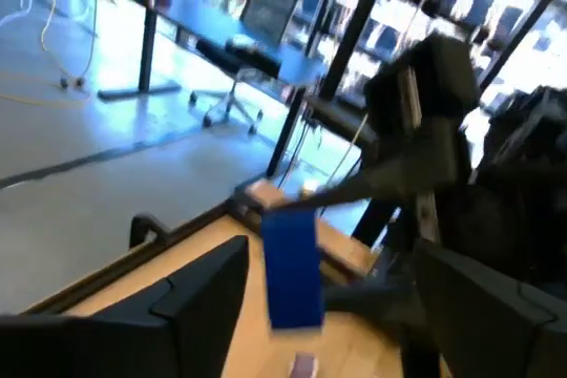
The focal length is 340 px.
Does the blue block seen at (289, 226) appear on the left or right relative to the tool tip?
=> left
